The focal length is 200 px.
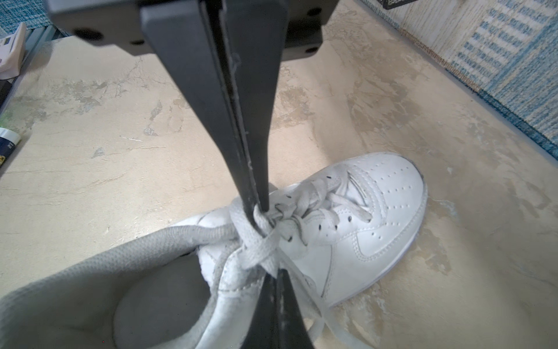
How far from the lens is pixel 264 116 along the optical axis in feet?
0.244

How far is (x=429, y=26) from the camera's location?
354 millimetres

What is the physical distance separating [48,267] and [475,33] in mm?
617

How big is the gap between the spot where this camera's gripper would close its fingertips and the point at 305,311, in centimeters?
6.0

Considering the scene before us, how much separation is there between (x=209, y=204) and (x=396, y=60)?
0.370 meters

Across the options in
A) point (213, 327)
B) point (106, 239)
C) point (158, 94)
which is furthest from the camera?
point (158, 94)

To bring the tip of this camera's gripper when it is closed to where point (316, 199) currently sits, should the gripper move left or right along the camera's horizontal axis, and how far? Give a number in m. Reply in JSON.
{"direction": "right", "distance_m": 0.027}

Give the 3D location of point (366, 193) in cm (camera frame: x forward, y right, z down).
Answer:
(14.5, 6.7, 1.5)

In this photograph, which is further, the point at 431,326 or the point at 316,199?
the point at 431,326

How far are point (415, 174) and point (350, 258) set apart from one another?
0.093m

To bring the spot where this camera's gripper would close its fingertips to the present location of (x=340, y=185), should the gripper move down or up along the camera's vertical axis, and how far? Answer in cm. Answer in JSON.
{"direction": "up", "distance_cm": 4.1}

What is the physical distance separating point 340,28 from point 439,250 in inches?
15.78

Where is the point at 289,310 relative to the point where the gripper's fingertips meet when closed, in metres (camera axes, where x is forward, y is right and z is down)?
(-0.026, 0.006, -0.005)

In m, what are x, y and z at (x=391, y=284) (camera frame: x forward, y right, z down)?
(0.177, 0.104, 0.095)

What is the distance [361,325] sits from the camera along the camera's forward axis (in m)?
0.164

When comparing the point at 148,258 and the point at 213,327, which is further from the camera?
the point at 148,258

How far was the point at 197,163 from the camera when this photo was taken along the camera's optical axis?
25.4 cm

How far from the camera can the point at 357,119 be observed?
275mm

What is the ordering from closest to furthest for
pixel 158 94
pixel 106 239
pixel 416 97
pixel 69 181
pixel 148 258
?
pixel 148 258
pixel 106 239
pixel 69 181
pixel 416 97
pixel 158 94

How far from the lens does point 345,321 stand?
0.165 metres

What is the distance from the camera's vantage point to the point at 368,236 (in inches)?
5.63

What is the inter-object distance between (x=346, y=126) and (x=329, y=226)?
17.8 cm

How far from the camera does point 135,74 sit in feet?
1.176

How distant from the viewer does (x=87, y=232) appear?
218 millimetres

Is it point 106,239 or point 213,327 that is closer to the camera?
point 213,327

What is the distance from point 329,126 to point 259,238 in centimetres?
21.5

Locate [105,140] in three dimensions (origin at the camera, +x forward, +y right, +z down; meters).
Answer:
(0.284, -0.248, -0.043)
